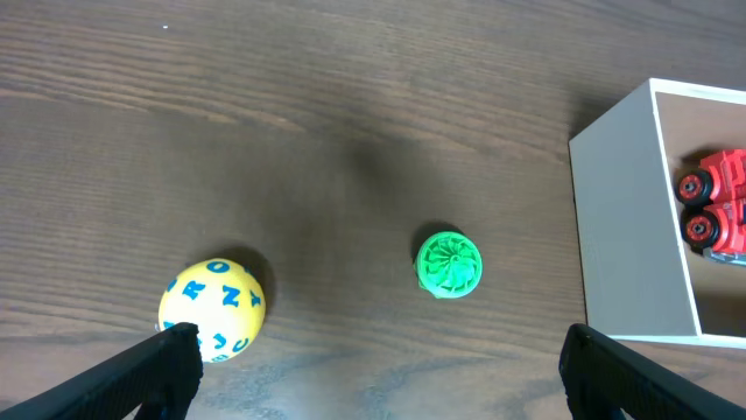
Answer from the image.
Q1. How far ahead of the fingertips, along the approach axis, is the red toy truck @ 713,184 (m)?
A1. Something like 0.247 m.

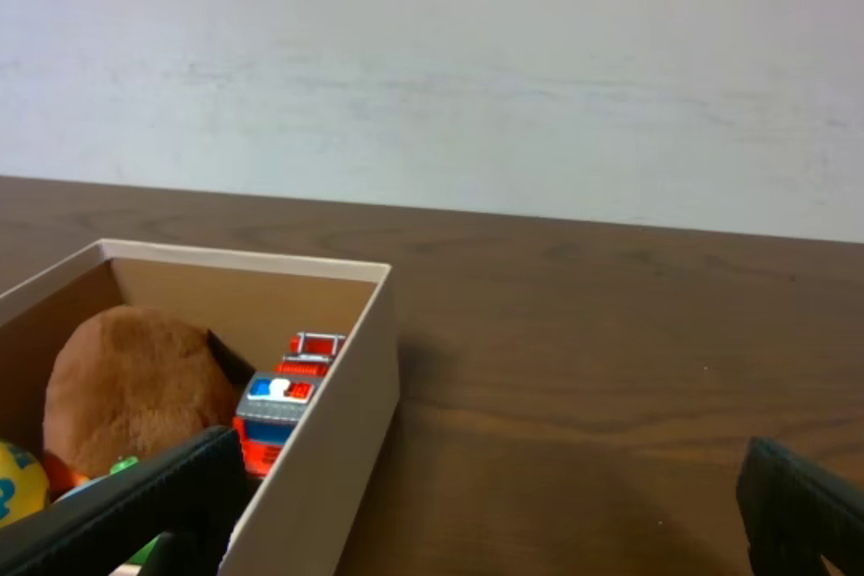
Q2. How far ahead of the fingertips, along the approach axis, is the lettered ball @ 10,471 (m)?
A2. Something like 0.085 m.

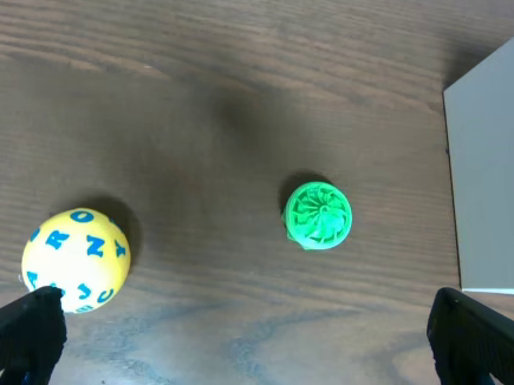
Q3. How far ahead of the fingertips, along the approach axis, is the lettered ball (m)?
A3. Something like 0.113 m.

